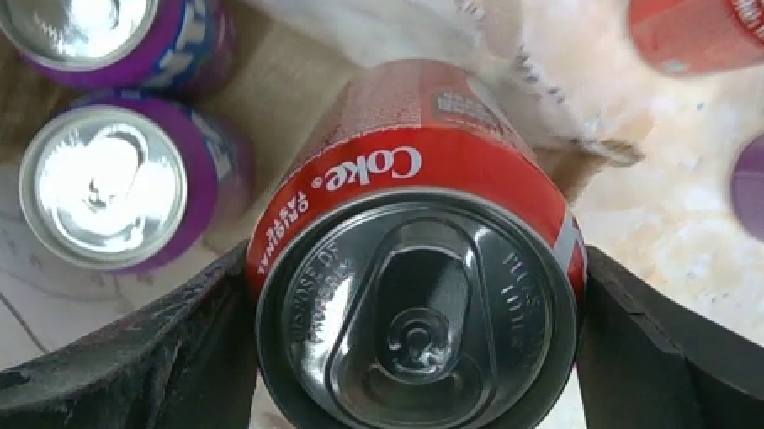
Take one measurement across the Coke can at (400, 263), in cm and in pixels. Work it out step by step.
Actual size ≈ 6.1 cm
Opposite edges: (280, 187), (570, 371)
Size in the image = √((570 - 280)² + (371 - 187)²) = 343 px
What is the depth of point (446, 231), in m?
0.108
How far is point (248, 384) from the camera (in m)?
0.120
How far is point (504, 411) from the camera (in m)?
0.118
